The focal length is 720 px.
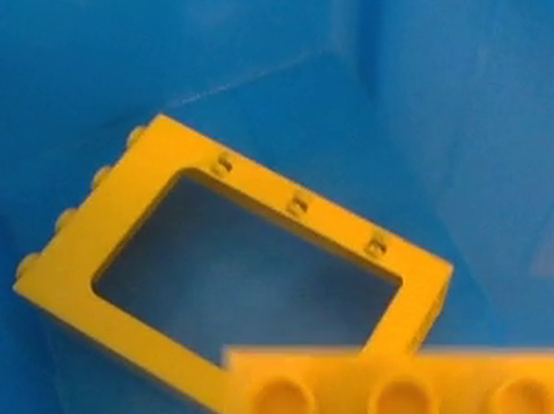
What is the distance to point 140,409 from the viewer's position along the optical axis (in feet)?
0.687

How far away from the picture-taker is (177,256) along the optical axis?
231 mm

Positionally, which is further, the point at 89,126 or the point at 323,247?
the point at 89,126

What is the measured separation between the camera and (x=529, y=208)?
17.0 centimetres

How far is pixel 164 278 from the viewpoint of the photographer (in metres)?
0.228

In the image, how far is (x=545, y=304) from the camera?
17.9cm

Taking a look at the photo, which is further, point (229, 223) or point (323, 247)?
point (229, 223)

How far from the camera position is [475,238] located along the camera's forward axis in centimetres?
20.6

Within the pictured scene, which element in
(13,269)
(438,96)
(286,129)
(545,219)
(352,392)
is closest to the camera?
(352,392)

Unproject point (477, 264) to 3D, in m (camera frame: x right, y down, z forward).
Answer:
(0.061, 0.017, 0.213)

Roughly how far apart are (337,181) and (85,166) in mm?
82

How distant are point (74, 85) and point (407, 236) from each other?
0.364 ft

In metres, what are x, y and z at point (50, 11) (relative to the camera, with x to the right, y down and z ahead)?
(-0.060, -0.052, 0.210)

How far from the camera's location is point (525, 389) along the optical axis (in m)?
0.092

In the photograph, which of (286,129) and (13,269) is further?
(286,129)

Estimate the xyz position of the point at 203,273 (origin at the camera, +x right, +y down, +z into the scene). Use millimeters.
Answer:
(-22, 21, 227)

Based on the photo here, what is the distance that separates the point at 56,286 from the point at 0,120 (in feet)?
0.198

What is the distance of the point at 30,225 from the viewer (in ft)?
0.788

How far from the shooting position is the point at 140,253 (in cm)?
23.3

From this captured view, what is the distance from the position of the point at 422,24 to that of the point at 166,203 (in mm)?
100

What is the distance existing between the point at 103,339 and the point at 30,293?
0.024 metres

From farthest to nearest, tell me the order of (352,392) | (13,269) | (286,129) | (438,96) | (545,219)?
(286,129) > (13,269) > (438,96) > (545,219) > (352,392)

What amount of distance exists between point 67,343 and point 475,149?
0.131 meters
